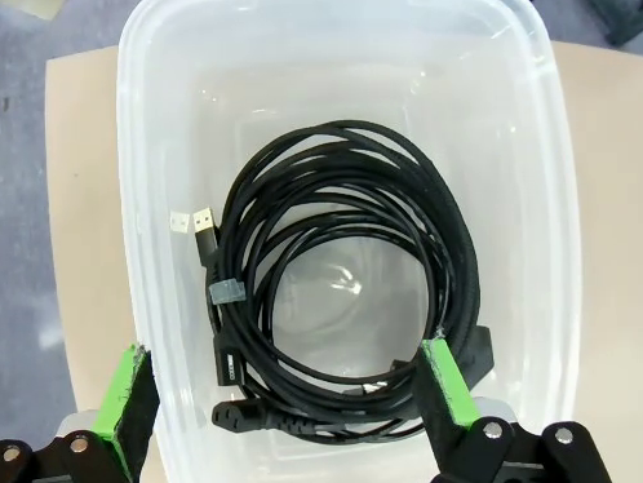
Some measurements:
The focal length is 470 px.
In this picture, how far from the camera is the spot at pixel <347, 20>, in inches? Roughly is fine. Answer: 9
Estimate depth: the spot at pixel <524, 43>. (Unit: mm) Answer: 210
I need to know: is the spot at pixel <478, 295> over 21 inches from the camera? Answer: no
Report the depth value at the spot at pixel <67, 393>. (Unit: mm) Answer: 1135
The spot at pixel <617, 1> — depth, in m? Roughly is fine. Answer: 1.27
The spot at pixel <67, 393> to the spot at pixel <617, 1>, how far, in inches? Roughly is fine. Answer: 86
